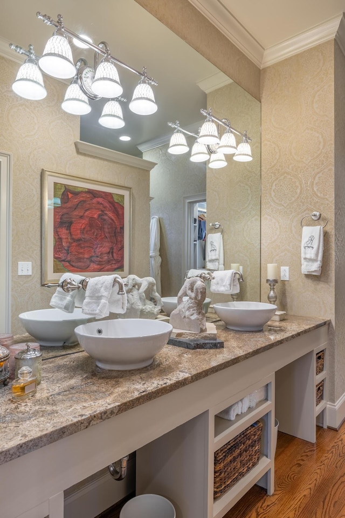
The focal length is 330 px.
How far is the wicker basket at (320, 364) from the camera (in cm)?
235.4
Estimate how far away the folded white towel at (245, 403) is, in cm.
159.1
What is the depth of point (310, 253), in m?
2.385
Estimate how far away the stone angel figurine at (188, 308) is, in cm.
178.4
